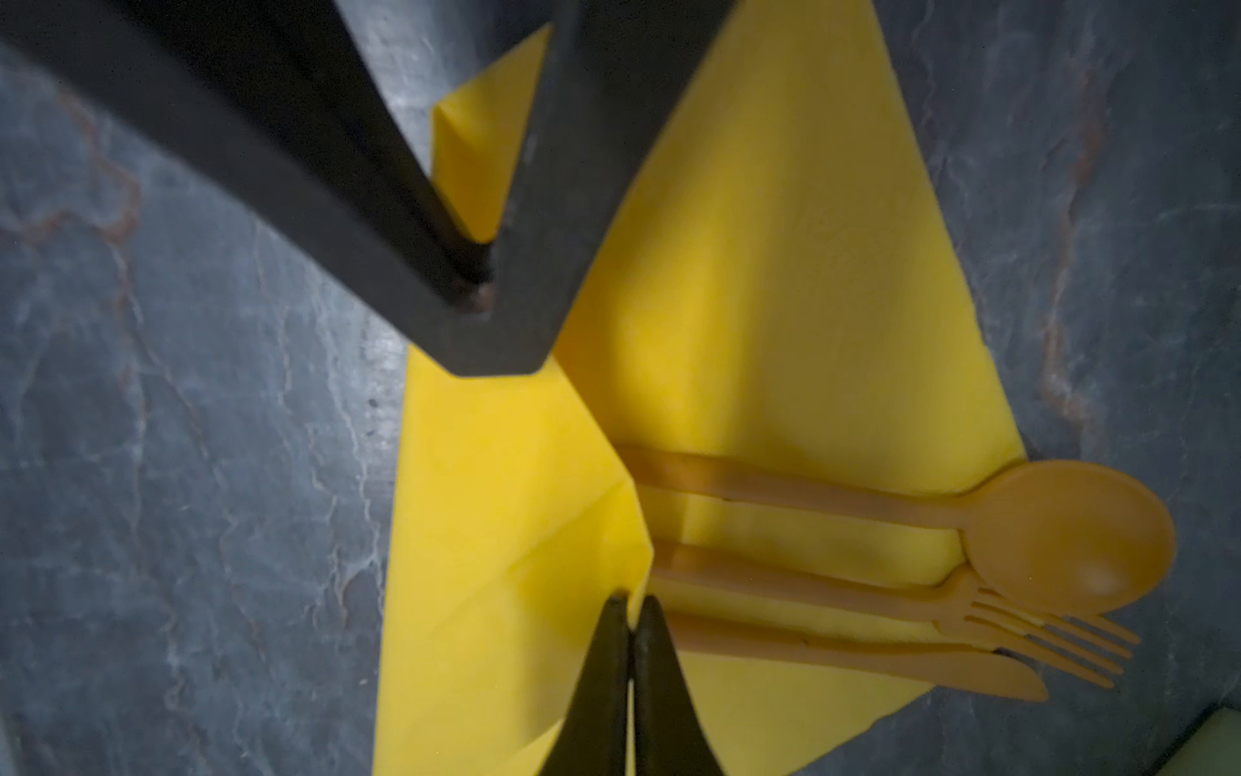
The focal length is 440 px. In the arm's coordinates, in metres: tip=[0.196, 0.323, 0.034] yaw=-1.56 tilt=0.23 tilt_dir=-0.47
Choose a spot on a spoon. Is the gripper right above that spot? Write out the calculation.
Spoon: at (1066, 529)
Going straight down, the gripper lands at: (612, 551)
Gap right in the picture ≈ 0.119 m
Gap up in the picture ≈ 0.007 m
Picture right, in the arm's axes = (cos(yaw), sin(yaw)) = (cos(-1.56), sin(-1.56)) = (0.011, -1.000)
Picture up, in the arm's axes = (-sin(yaw), cos(yaw)) = (1.000, 0.011)
Move = gap right × picture right + gap up × picture up = 0.119 × (0.011, -1.000) + 0.007 × (1.000, 0.011) = (0.008, -0.119) m
New position = tip + move = (0.196, 0.323) + (0.008, -0.119) = (0.204, 0.204) m
Length of the move = √(0.008² + (-0.119)²) = 0.119 m
Lined up (within 0.02 m)? 0.119 ≥ 0.02, so no
